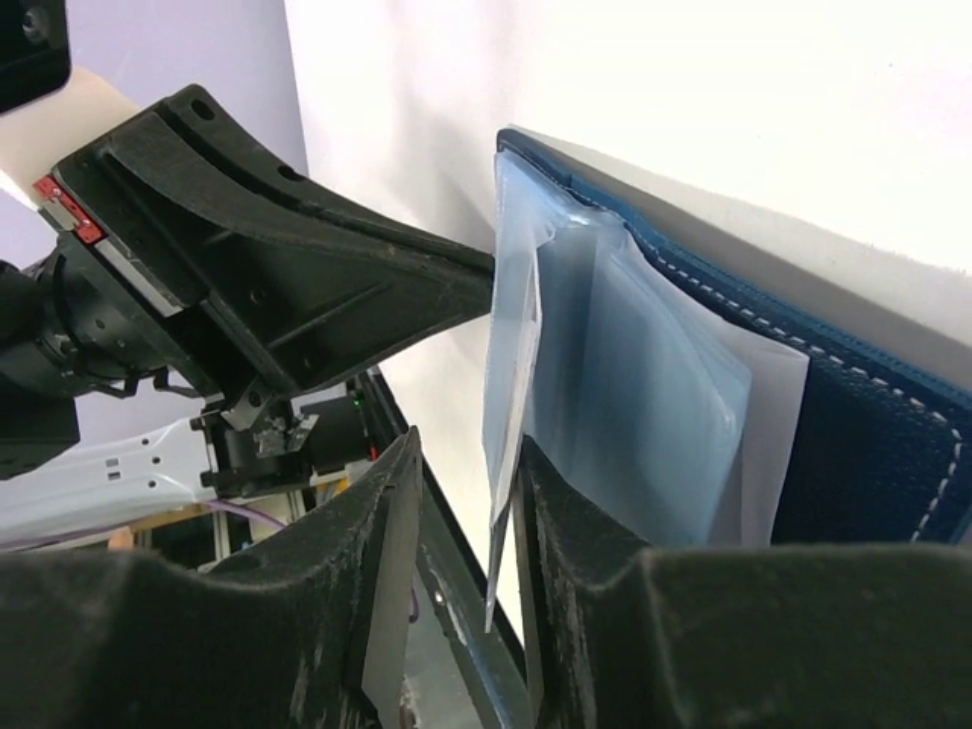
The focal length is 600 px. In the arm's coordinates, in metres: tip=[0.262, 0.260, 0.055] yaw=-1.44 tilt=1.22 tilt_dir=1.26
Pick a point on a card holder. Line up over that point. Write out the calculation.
Card holder: pixel (878, 471)
Spot straight below the gripper: (561, 423)
Gap right in the image ≈ 0.072 m
Gap up in the image ≈ 0.029 m, after correcting for the viewing angle (in raw pixels, the point is below the landing spot)
Image right, in the arm's axes = (cos(yaw), sin(yaw)) = (cos(-1.44), sin(-1.44)) = (0.130, -0.991)
Image up, in the arm's axes = (-sin(yaw), cos(yaw)) = (0.991, 0.130)
Move = gap right × image right + gap up × image up = 0.072 × (0.130, -0.991) + 0.029 × (0.991, 0.130) = (0.038, -0.068) m
Target = tip + move = (0.262, 0.260) + (0.038, -0.068) = (0.300, 0.192) m
Distance to move = √(0.038² + (-0.068)²) = 0.078 m
Lined up already (within 0.02 m)? 0.078 ≥ 0.02, so no
